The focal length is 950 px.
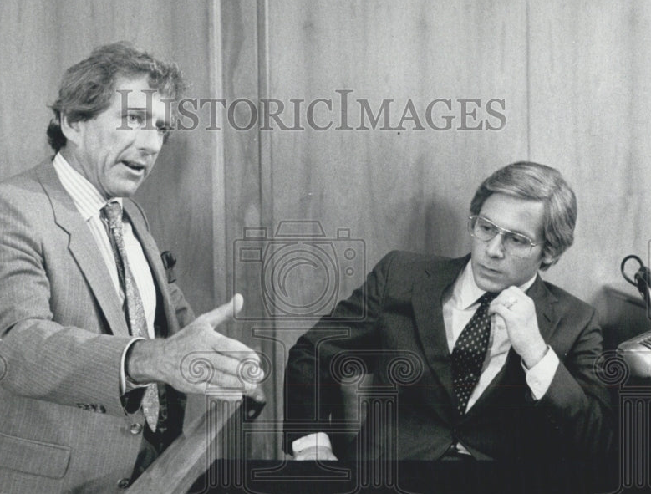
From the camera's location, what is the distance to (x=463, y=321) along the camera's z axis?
88.1 inches

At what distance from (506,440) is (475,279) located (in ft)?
1.25

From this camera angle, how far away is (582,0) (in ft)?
7.39

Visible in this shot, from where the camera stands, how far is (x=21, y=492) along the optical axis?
7.08 ft

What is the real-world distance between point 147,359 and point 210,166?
48cm

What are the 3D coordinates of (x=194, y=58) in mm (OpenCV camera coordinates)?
(-309, -442, 2234)

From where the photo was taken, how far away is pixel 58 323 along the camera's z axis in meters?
2.10

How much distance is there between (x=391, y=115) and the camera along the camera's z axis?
225 cm

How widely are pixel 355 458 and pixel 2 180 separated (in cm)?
106

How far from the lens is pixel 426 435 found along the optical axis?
7.25 feet

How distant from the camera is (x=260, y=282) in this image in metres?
2.24

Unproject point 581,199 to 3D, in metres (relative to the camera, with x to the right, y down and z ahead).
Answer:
(0.60, -0.11, 2.24)

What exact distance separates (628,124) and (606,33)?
0.22 m

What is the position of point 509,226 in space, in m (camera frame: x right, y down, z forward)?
(0.43, -0.05, 2.22)

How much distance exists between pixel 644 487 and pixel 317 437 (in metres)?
0.78

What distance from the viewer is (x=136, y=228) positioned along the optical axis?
2226 millimetres

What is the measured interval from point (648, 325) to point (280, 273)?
2.89 feet

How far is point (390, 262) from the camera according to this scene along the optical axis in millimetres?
2241
